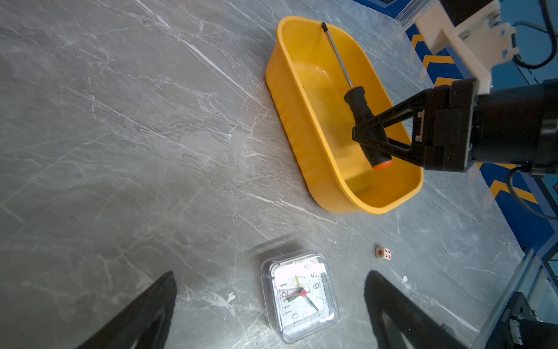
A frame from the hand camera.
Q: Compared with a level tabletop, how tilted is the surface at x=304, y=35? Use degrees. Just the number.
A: 79
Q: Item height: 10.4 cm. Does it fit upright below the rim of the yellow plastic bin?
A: no
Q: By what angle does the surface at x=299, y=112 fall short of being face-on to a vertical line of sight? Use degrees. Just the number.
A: 86
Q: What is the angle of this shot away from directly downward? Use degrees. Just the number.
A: 34
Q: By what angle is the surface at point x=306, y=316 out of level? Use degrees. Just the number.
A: 13
